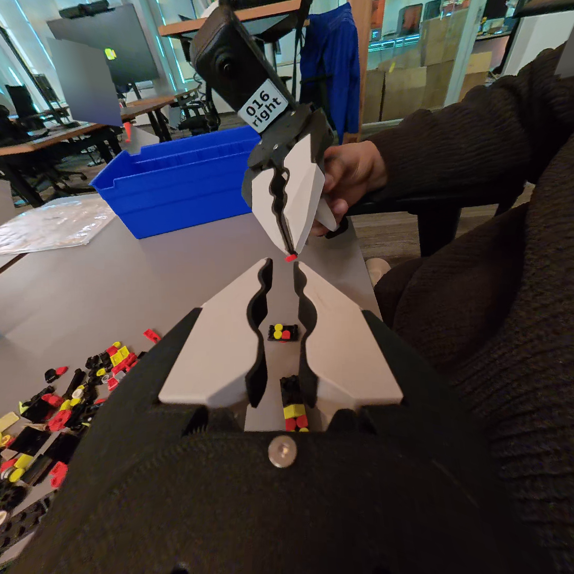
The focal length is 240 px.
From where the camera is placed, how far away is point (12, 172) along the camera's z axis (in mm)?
1766

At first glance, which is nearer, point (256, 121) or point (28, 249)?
point (256, 121)

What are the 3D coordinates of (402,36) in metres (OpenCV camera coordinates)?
(1.770, -3.845, 3.690)

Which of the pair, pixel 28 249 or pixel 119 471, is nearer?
pixel 119 471

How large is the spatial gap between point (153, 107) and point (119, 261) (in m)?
3.37

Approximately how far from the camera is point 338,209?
234mm

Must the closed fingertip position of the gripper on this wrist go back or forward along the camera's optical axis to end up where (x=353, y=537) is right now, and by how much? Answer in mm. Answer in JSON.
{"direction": "back", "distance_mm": 113}

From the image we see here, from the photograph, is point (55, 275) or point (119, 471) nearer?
point (119, 471)

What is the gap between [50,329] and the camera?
0.941 ft

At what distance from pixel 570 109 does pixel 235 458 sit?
1.304 feet

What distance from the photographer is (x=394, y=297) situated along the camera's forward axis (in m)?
0.26

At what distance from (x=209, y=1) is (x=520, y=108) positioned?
250.1 cm

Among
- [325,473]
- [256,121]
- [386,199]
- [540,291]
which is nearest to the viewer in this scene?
[325,473]

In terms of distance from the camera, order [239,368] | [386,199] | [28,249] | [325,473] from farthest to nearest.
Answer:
[28,249] > [386,199] > [239,368] > [325,473]

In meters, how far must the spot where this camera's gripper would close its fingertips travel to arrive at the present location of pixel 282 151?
0.11

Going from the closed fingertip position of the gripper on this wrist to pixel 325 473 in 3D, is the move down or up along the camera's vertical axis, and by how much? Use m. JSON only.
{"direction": "down", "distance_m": 0.051}

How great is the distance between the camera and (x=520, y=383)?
9.8 centimetres

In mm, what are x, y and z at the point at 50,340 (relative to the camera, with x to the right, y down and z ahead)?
(-269, 61, 274)

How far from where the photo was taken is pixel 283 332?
229mm

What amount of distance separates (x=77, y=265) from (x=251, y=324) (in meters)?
0.44

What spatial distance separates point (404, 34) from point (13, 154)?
5.22 metres

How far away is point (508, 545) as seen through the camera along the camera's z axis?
4.1cm

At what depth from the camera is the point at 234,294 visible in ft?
0.34

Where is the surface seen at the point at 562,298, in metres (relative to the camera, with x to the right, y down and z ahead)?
(0.118, 0.005, 0.103)

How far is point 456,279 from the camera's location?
0.630 ft

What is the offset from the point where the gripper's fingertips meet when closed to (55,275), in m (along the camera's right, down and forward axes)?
(-0.358, -0.003, 0.219)
